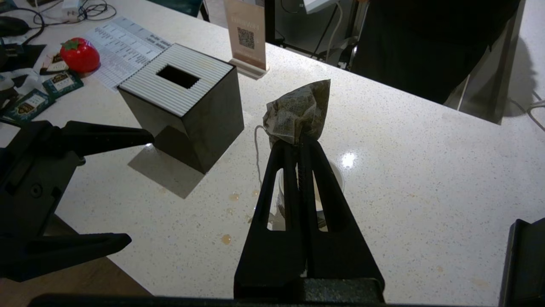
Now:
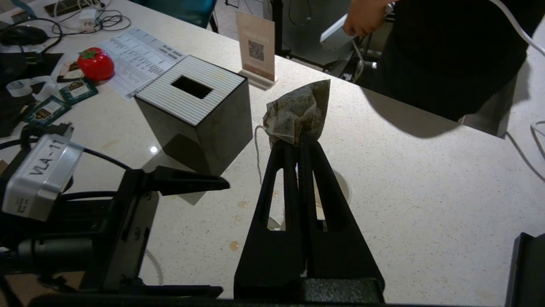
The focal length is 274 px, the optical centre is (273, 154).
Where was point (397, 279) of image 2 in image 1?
[392, 269]
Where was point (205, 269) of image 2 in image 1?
[197, 263]
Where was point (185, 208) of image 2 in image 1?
[176, 202]
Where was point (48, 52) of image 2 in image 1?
[30, 43]
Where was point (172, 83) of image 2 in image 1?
[157, 73]
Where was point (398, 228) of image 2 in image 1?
[393, 218]
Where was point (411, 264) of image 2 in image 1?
[406, 253]
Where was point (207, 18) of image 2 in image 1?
[197, 6]
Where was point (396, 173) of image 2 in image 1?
[390, 161]
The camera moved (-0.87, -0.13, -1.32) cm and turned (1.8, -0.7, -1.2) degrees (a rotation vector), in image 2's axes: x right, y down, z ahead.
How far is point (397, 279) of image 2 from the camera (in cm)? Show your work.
Same point in image 1: (392, 269)
Lens distortion: small
With the camera's turn undone = (392, 269) rotated by (-1.8, 0.7, 1.2) degrees = (395, 282)
Parallax in y = 282 - 279 = 3 px, too small to triangulate
Depth by eye ~ 40.0 cm
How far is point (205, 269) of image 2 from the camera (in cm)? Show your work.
Same point in image 1: (197, 263)
Lens distortion: small
With the camera's turn undone = (197, 263) rotated by (-1.8, 0.7, 1.2) degrees = (197, 271)
Parallax in x = 197 - 205 = -8 px, too small to triangulate
Depth by eye ~ 42.2 cm
